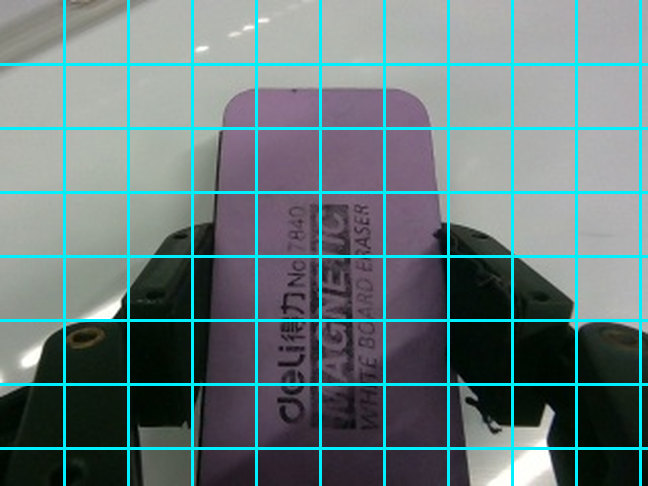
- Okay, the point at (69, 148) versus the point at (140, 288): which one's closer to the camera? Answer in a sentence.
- It's the point at (140, 288).
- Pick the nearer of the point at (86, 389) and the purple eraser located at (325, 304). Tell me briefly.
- The point at (86, 389), it seems.
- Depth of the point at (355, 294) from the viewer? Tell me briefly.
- Depth: 8.6 cm.
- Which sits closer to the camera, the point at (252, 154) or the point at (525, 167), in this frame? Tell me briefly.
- The point at (252, 154), I think.
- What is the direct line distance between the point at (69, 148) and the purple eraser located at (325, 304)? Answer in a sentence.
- I get 10.3 cm.
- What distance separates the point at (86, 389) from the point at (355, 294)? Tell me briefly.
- About 5.0 cm.
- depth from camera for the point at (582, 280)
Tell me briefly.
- 13.0 cm, roughly.
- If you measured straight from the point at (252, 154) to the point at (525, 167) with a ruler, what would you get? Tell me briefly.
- Close to 9.0 cm.
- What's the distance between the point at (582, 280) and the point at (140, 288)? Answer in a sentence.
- The distance is about 11.9 cm.
